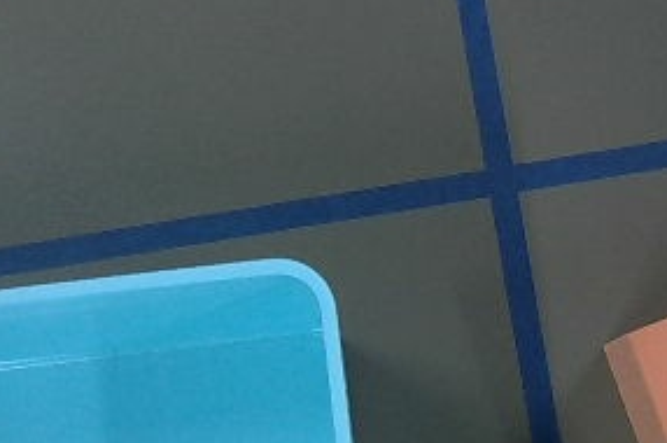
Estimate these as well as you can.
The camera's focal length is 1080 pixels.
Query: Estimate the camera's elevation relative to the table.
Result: 15 inches
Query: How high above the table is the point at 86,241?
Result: 0 inches
